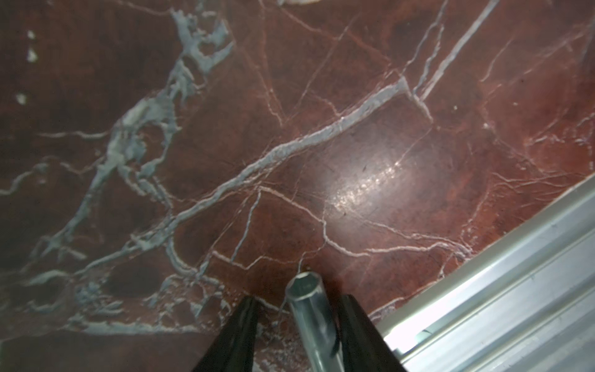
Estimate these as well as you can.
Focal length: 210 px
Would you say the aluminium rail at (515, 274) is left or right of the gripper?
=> I'm going with right.
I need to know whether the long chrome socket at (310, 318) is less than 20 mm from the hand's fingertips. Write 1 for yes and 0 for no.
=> 1
